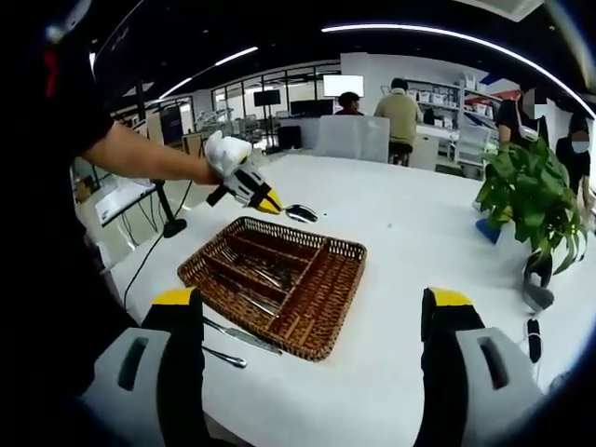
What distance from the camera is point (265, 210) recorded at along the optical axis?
39.4cm

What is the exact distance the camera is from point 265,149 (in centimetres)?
452.7

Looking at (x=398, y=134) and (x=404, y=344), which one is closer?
(x=404, y=344)

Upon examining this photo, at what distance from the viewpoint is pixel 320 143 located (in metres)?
1.194

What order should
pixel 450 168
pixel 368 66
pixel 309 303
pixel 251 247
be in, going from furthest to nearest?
pixel 368 66 > pixel 450 168 > pixel 251 247 > pixel 309 303

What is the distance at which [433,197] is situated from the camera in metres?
0.658

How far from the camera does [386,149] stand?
40.78 inches

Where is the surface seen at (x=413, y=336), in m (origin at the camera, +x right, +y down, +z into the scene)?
(0.179, 0.221, 0.248)

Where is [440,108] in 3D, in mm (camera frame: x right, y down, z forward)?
(3155, -2371, 3515)

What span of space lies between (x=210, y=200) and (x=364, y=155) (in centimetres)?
94.8

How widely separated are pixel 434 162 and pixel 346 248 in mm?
2582

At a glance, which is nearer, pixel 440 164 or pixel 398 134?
pixel 398 134

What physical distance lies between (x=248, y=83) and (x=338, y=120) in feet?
18.073

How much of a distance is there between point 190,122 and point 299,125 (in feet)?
12.558

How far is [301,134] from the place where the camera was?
4291 mm

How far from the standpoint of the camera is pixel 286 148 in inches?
174.43

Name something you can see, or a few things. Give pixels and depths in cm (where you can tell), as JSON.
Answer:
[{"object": "tray", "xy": [331, 284], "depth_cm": 37.3}, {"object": "knife", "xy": [244, 337], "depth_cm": 27.5}, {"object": "potted plant", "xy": [531, 186]}]

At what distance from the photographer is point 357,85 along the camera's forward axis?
2.472 metres
